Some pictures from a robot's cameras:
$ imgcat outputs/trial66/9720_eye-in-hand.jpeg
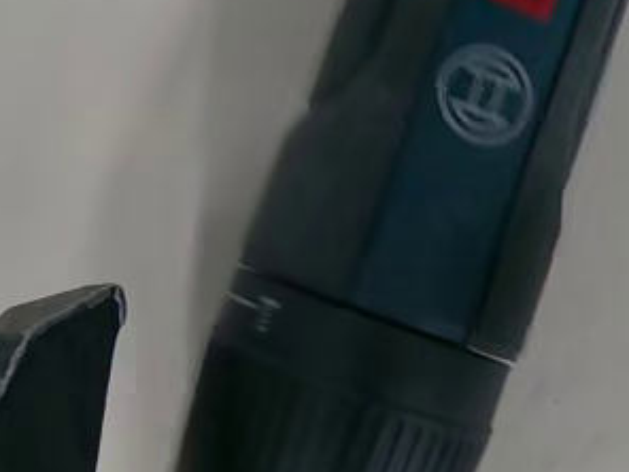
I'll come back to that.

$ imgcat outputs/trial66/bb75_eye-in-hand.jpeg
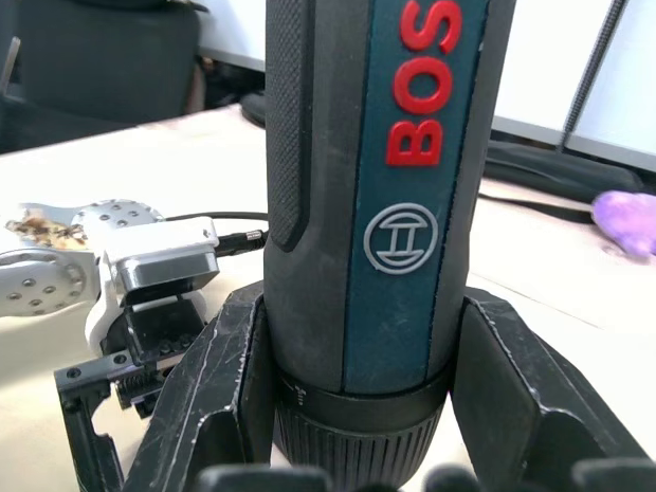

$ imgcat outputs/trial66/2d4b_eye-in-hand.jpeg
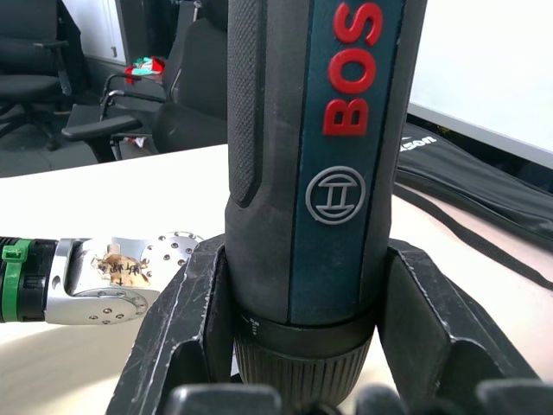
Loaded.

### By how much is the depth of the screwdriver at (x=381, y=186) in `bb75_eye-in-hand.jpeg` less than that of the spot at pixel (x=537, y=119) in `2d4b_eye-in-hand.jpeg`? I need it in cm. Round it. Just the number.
60

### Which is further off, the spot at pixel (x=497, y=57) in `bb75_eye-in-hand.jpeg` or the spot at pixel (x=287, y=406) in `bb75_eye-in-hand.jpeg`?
spot at pixel (x=287, y=406) in `bb75_eye-in-hand.jpeg`

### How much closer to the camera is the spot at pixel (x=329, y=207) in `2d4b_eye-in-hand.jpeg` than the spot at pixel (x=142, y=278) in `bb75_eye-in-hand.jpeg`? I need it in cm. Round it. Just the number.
11

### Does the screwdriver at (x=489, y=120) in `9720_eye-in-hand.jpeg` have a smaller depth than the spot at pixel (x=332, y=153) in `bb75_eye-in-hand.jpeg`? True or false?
False

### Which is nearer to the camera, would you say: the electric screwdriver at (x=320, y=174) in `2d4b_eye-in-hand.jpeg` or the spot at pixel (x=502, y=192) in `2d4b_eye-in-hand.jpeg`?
electric screwdriver at (x=320, y=174) in `2d4b_eye-in-hand.jpeg`

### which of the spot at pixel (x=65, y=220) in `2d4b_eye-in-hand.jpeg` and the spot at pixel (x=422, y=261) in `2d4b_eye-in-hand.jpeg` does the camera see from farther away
spot at pixel (x=65, y=220) in `2d4b_eye-in-hand.jpeg`

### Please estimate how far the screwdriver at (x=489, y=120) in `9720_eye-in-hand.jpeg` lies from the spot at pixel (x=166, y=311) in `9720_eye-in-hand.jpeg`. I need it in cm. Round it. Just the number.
5

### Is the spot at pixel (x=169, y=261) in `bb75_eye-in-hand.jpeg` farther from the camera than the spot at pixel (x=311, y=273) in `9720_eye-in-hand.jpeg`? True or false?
True

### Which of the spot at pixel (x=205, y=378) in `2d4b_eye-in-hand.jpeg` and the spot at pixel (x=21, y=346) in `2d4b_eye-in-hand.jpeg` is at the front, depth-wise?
spot at pixel (x=205, y=378) in `2d4b_eye-in-hand.jpeg`

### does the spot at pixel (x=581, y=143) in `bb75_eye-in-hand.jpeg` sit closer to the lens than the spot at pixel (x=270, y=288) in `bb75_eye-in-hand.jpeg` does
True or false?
False

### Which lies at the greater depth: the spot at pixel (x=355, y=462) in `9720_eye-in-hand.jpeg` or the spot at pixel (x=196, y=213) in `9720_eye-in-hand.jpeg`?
spot at pixel (x=196, y=213) in `9720_eye-in-hand.jpeg`

